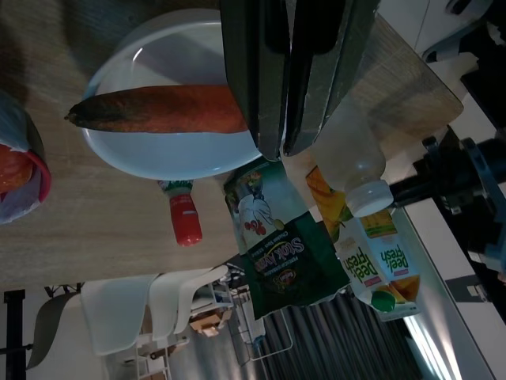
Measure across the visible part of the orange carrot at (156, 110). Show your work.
Physical span ≈ 2.9 cm
Edges: (156, 86), (156, 132)
Span in the image = 132 - 86 = 46 px
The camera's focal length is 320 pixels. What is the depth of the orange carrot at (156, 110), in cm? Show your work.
Distance = focal length * physical span / span in the image = 320 * 2.9 / 46 = 20.2 cm
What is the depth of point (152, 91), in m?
0.198
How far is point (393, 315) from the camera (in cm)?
42.5
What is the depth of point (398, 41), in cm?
29.2
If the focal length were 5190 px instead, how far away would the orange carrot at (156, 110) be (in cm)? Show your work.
Distance = focal length * physical span / span in the image = 5190 * 2.9 / 46 = 327.2 cm
